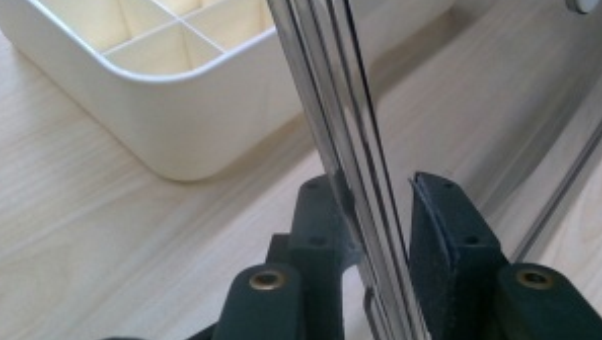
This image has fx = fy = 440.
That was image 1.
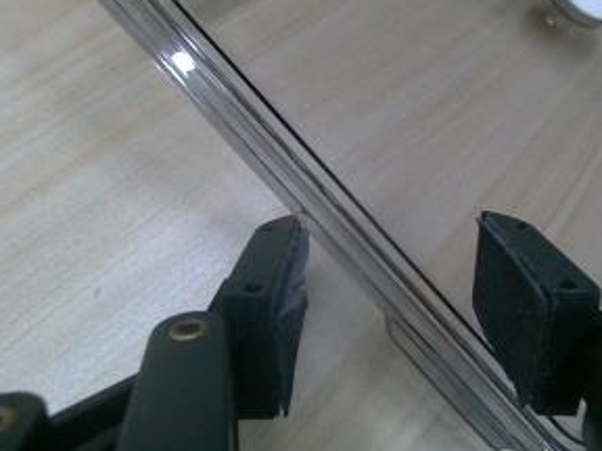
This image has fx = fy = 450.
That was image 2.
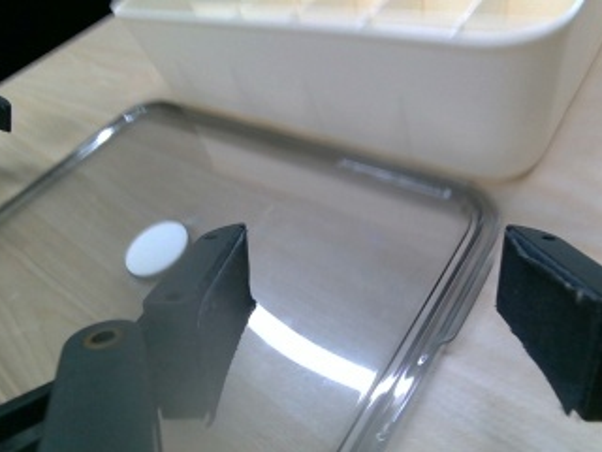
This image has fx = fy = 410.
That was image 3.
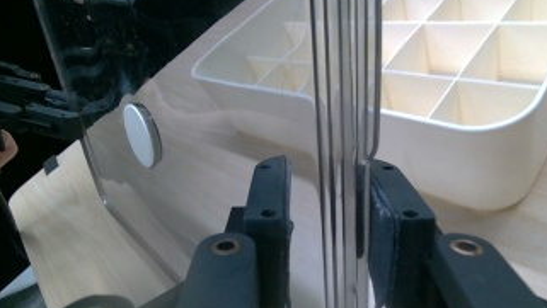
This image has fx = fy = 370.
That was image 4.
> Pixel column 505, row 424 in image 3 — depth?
~127 mm
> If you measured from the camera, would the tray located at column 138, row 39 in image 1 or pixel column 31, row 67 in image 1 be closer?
the tray located at column 138, row 39 in image 1
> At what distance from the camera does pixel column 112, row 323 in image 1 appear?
~188 mm
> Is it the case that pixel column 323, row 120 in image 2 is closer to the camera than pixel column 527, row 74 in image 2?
yes
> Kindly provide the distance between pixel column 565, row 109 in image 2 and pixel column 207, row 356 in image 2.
~162 mm
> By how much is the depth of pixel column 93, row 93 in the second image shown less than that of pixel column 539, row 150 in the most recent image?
61 mm
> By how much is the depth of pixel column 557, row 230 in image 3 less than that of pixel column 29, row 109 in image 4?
132 mm
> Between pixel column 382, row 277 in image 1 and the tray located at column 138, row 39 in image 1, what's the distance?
~186 mm
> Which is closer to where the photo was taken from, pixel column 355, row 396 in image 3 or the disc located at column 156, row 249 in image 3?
pixel column 355, row 396 in image 3
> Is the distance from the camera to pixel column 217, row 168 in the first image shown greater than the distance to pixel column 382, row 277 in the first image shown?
yes
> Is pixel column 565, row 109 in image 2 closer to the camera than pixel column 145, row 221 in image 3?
yes
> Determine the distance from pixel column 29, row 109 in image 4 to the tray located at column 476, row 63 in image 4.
~331 mm
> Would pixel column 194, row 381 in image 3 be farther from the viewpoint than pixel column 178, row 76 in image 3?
no
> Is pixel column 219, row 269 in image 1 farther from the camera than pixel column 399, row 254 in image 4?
yes
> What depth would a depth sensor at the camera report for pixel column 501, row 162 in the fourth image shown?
~178 mm
